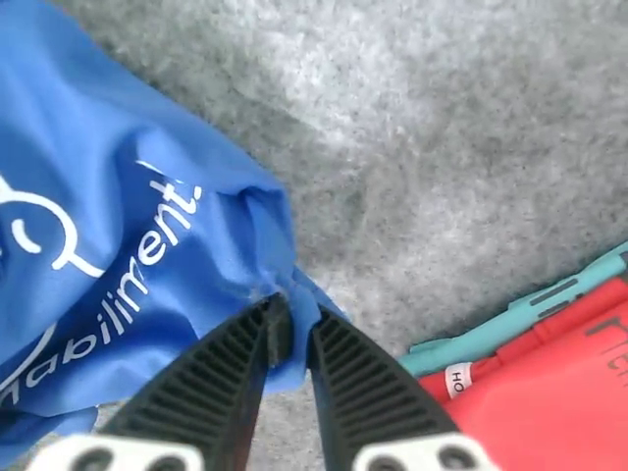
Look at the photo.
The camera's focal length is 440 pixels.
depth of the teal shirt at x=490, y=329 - 18 cm.
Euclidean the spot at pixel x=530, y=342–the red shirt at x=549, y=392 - 2 cm.
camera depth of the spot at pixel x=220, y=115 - 15 cm.
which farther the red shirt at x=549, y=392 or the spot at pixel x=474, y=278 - The spot at pixel x=474, y=278.
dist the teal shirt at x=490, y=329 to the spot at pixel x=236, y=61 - 14 cm.
